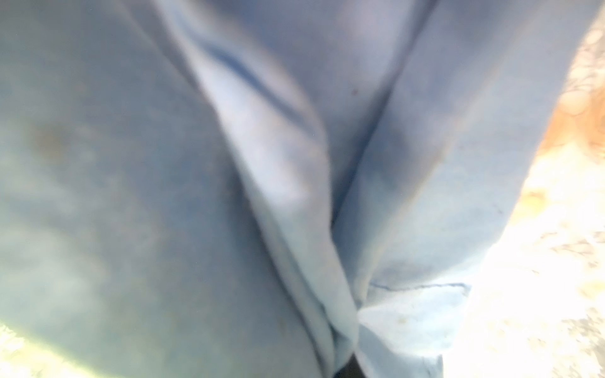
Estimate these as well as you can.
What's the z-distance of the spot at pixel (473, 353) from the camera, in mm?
148 millimeters
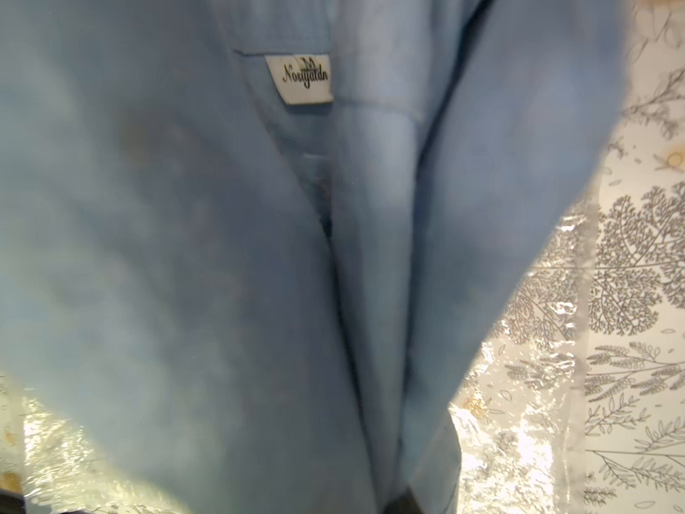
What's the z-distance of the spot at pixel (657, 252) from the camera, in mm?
169 millimeters
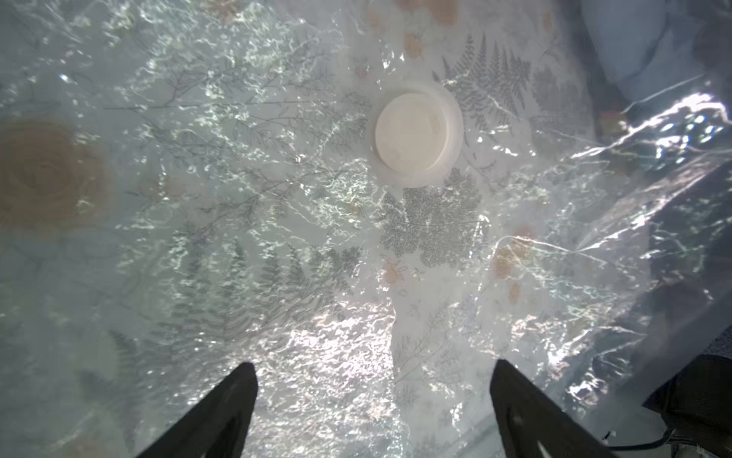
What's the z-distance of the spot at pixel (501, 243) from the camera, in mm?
265 millimeters
